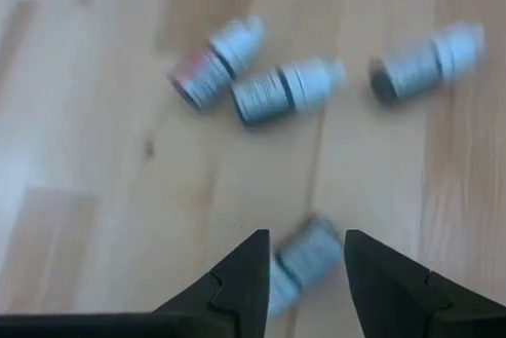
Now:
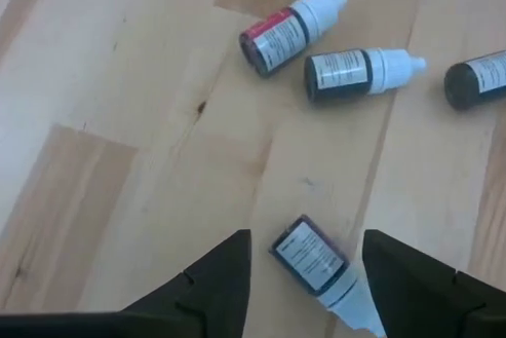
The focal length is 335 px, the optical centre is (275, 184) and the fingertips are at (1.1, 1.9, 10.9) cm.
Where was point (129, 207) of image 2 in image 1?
[97, 252]
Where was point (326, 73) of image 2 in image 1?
[248, 102]
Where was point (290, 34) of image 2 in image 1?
[213, 72]
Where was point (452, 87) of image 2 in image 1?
[376, 87]
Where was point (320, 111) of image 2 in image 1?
[256, 134]
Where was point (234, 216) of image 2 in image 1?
[189, 247]
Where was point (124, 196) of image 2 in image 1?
[91, 243]
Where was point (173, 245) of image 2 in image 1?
[138, 282]
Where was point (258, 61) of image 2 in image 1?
[189, 101]
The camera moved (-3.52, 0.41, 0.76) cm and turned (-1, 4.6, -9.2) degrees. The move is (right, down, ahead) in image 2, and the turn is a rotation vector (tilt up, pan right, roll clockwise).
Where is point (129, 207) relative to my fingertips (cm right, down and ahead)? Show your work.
In image 1: (97, 252)
Lens distortion: small
Without the rotation = (97, 252) rotated by (1, -4.6, 9.2) degrees = (53, 216)
Parallax in x = 53 − 129 = -76 px
Pixels from centre = 53 − 275 = -222 px
Depth = (focal length × move right − pixels from centre × move ahead) / parallax = (335 × (-3.52) − (-222) × 0.76) / (-76) = (-1179.2 − (-168.72)) / (-76) = -1010.48 / (-76) = 13.3 cm
Right of the camera = (x − centre x) × depth / focal length = (129 − 275) × 13.3 / 335 = -5.8 cm
Down from the camera = (y − centre y) × depth / focal length = (207 − 184) × 13.3 / 335 = 0.9 cm
Offset = (right, down, depth) − fingertips = (-5.8, 0.9, 13.3) − (1.1, 1.9, 10.9) = (-6.9, -1.0, 2.4) cm
Is that point where the fingertips would close? no
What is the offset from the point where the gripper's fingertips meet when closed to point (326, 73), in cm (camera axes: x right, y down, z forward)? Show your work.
In image 1: (248, 102)
Lens distortion: small
Without the rotation = (248, 102) rotated by (1, -4.6, 9.2) degrees = (235, 90)
Parallax in x = 235 − 326 = -91 px
Pixels from centre = 235 − 275 = -40 px
Depth = (focal length × move right − pixels from centre × move ahead) / parallax = (335 × (-3.52) − (-40) × 0.76) / (-91) = (-1179.2 − (-30.4)) / (-91) = -1148.8 / (-91) = 12.6 cm
Right of the camera = (x − centre x) × depth / focal length = (326 − 275) × 12.6 / 335 = 1.9 cm
Down from the camera = (y − centre y) × depth / focal length = (73 − 184) × 12.6 / 335 = -4.2 cm
Offset = (right, down, depth) − fingertips = (1.9, -4.2, 12.6) − (1.1, 1.9, 10.9) = (0.8, -6.1, 1.7) cm
Is that point where the fingertips would close? no
